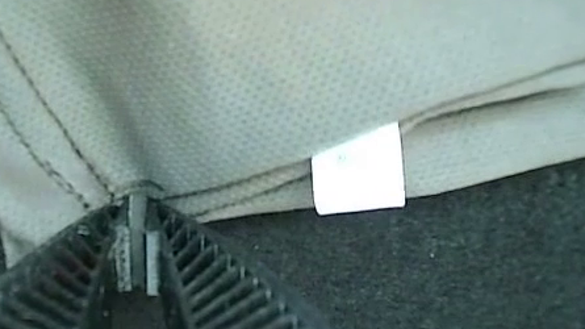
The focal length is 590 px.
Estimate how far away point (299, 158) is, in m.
0.15
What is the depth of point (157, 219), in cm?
14.0
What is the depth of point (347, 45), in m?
0.15
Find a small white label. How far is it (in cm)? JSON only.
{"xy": [358, 169], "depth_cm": 15.4}
